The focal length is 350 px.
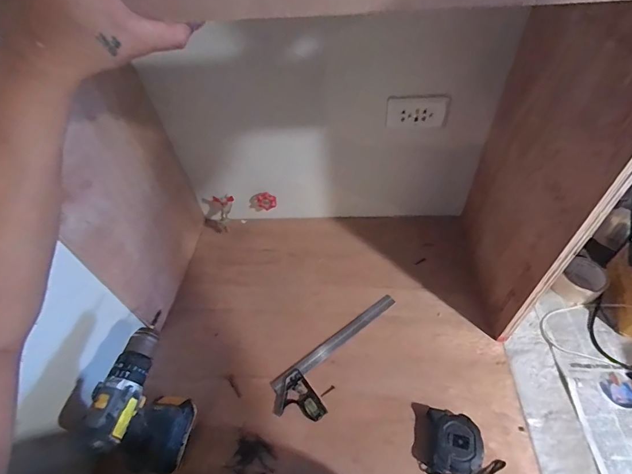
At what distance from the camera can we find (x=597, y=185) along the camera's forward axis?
38.7 cm

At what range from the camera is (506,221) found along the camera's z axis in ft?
2.029

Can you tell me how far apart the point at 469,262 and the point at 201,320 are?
23.10 inches

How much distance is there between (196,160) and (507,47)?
0.674 meters

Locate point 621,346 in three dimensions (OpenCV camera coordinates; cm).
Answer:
(58.8, 21.1, 66.6)

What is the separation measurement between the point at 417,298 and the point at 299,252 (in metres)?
0.289

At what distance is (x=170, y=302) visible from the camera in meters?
0.797

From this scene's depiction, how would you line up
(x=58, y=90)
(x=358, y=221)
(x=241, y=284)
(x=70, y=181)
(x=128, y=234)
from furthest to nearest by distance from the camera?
(x=358, y=221)
(x=241, y=284)
(x=128, y=234)
(x=70, y=181)
(x=58, y=90)

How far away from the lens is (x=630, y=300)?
671 millimetres

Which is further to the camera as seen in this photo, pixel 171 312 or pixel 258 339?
pixel 171 312

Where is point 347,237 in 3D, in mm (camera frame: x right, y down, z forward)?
(80, 0, 871)

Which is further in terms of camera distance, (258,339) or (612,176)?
(258,339)

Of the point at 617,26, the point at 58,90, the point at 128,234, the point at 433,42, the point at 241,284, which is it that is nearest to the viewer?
the point at 58,90

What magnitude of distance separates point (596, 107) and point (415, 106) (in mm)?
327

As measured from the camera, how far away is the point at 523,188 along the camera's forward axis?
0.547 m

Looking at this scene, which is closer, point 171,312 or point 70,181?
point 70,181

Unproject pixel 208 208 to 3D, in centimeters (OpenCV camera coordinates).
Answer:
(-28.6, -7.7, 93.5)

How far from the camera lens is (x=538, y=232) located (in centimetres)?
52.0

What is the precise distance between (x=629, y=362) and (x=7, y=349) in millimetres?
919

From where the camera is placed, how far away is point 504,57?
590 millimetres

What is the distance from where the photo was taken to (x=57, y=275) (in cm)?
51.9

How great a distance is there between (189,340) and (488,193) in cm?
67.9

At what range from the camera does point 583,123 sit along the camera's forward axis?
0.411 metres
